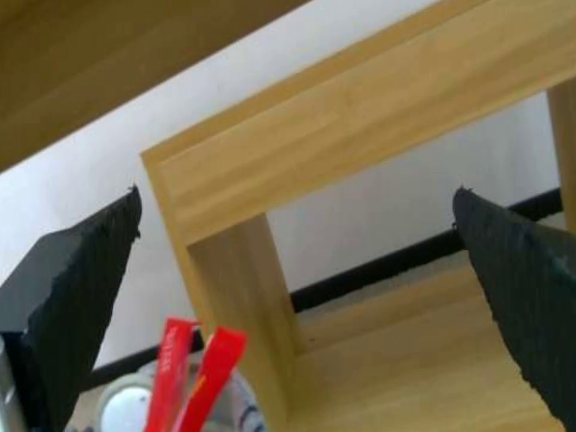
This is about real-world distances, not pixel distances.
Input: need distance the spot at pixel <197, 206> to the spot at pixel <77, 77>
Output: 46.8 centimeters
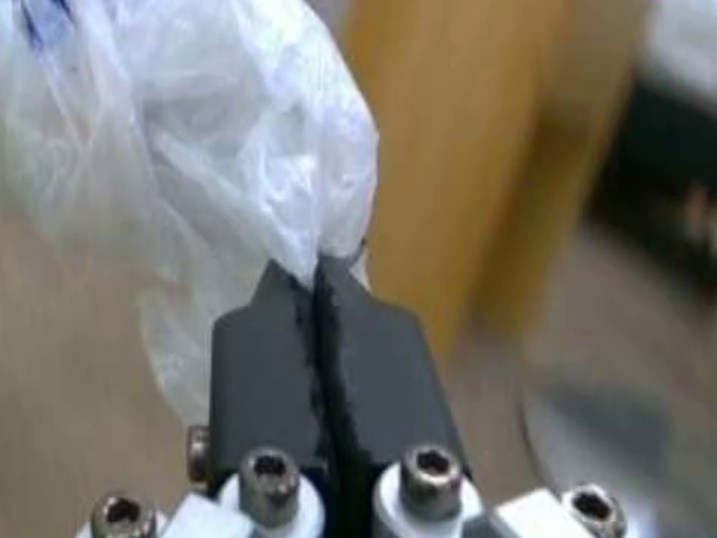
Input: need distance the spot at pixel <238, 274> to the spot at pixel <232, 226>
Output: 0.7 centimeters
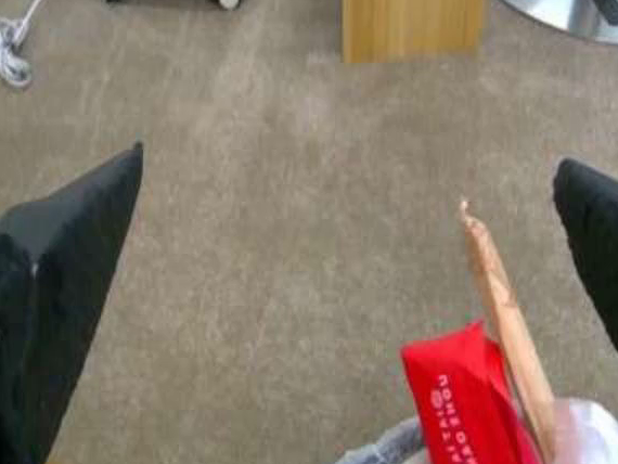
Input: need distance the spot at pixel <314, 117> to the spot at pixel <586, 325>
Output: 42.3 centimeters
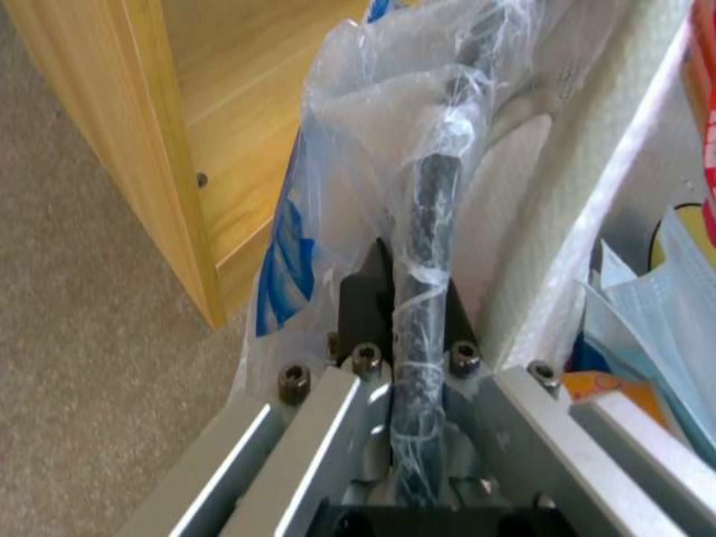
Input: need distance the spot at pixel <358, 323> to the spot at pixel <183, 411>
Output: 30.9 centimeters
